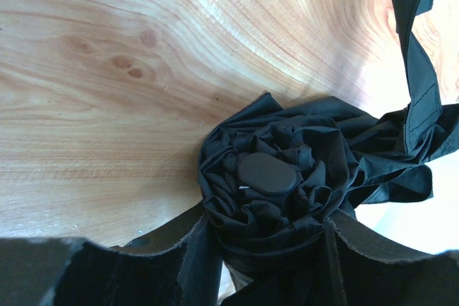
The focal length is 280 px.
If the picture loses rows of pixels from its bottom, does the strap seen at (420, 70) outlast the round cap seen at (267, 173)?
Yes
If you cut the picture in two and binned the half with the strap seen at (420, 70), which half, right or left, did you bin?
Right
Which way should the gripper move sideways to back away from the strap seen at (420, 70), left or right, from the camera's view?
Left
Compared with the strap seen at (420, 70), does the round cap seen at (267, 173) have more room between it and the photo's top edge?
Yes
